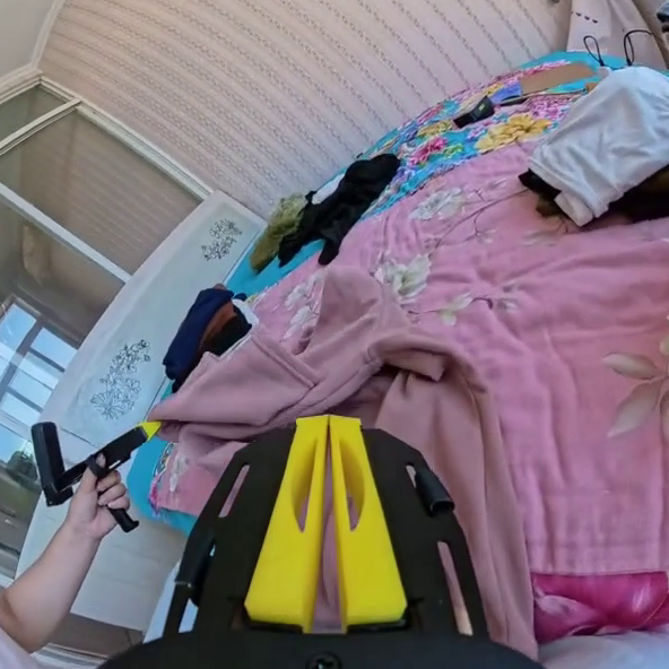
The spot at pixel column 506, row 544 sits 0.178 m from the camera.
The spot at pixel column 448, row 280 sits 0.427 m from the camera.
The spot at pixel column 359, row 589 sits 0.051 m from the camera.
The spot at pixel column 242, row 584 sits 0.050 m from the camera.
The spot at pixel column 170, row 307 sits 1.405 m from the camera.
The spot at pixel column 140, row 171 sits 1.833 m from the camera.
